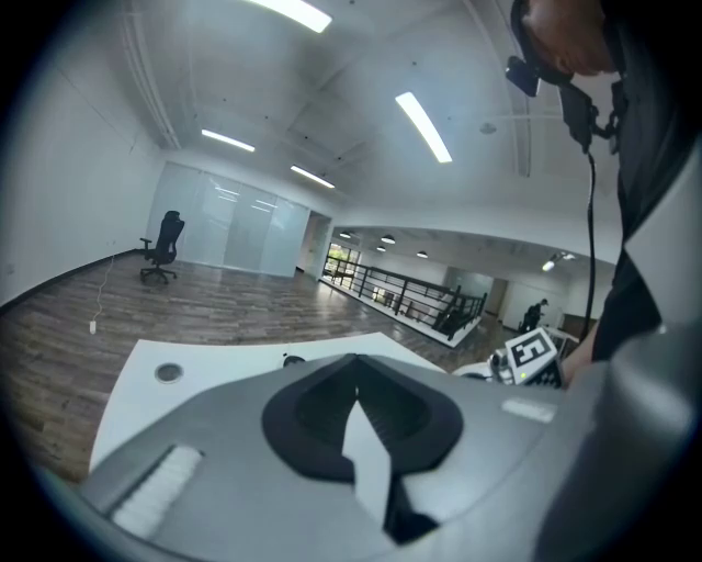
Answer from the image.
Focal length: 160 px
Input: Work out how far point column 202, row 306 is from point column 477, row 327.
[A] 10.28 meters
[B] 7.04 meters
Output: [B] 7.04 meters
Input: In this photo, does point column 202, row 306 lie less than 0.98 meters from the point the shot was taken from?
[A] No
[B] Yes
Output: [A] No
Input: Does point column 301, row 326 or point column 284, row 191 sit farther from the camera?
[A] point column 284, row 191
[B] point column 301, row 326
Output: [A] point column 284, row 191
Input: Can you tell how far point column 306, row 326 is from the camera?
[A] 6.91 meters
[B] 2.12 meters
[C] 3.15 meters
[D] 4.66 meters
Output: [B] 2.12 meters
Input: Answer this for the image: point column 346, row 303 closer to the camera than point column 477, row 327?
[A] Yes
[B] No
Output: [A] Yes
